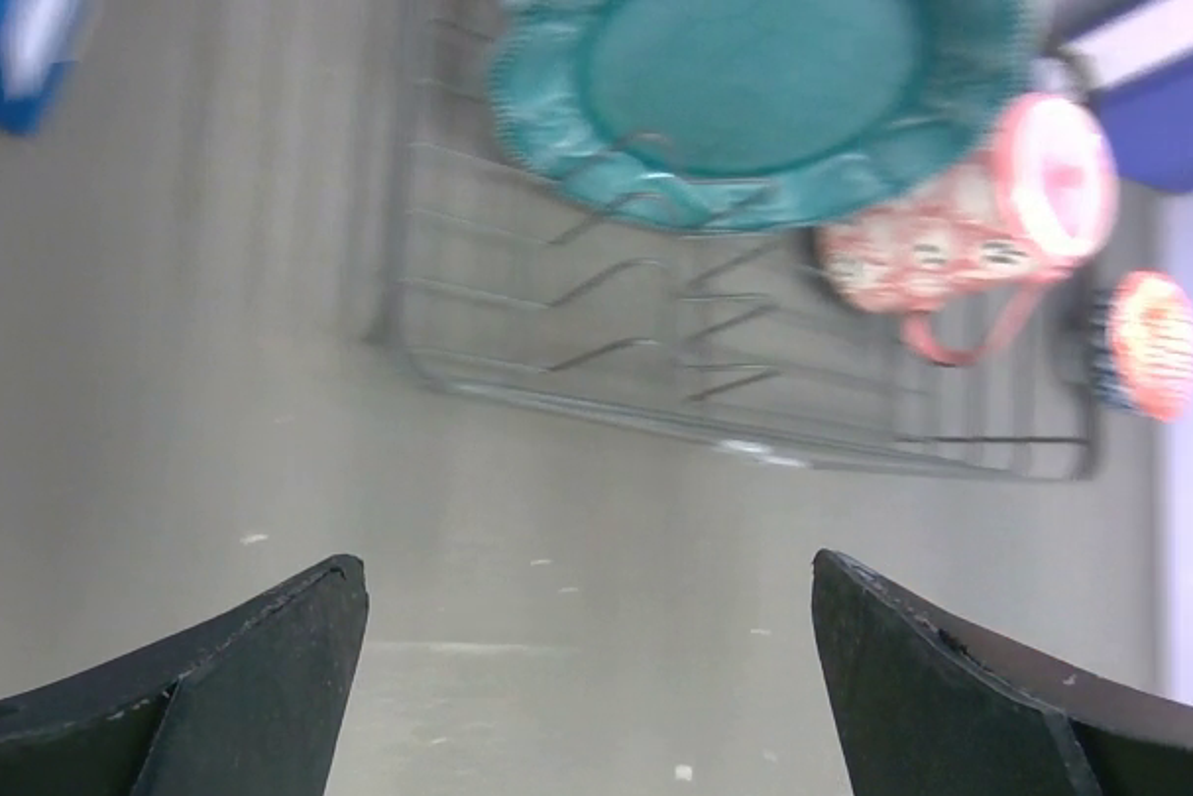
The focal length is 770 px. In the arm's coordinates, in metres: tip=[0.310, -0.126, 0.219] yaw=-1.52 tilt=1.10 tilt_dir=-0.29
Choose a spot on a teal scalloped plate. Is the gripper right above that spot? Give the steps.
Teal scalloped plate: at (738, 116)
Where the gripper would land: (328, 571)
Gap right in the image ≈ 0.140 m
Gap up in the image ≈ 0.194 m
Image right, in the arm's axes = (cos(yaw), sin(yaw)) = (cos(-1.52), sin(-1.52)) = (0.051, -0.999)
Image up, in the arm's axes = (-sin(yaw), cos(yaw)) = (0.999, 0.051)
Move = gap right × image right + gap up × image up = 0.140 × (0.051, -0.999) + 0.194 × (0.999, 0.051) = (0.201, -0.130) m
Target = tip + move = (0.310, -0.126) + (0.201, -0.130) = (0.511, -0.256) m
Length of the move = √(0.201² + (-0.130)²) = 0.239 m
Lined up (within 0.02 m)? 0.239 ≥ 0.02, so no
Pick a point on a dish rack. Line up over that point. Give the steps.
Dish rack: at (523, 299)
Where the gripper would land: (328, 571)
Gap right in the image ≈ 0.087 m
Gap up in the image ≈ 0.132 m
Image right, in the arm's axes = (cos(yaw), sin(yaw)) = (cos(-1.52), sin(-1.52)) = (0.051, -0.999)
Image up, in the arm's axes = (-sin(yaw), cos(yaw)) = (0.999, 0.051)
Move = gap right × image right + gap up × image up = 0.087 × (0.051, -0.999) + 0.132 × (0.999, 0.051) = (0.136, -0.080) m
Target = tip + move = (0.310, -0.126) + (0.136, -0.080) = (0.446, -0.206) m
Length of the move = √(0.136² + (-0.080)²) = 0.158 m
Lined up before moving (within 0.02 m)? 0.158 ≥ 0.02, so no
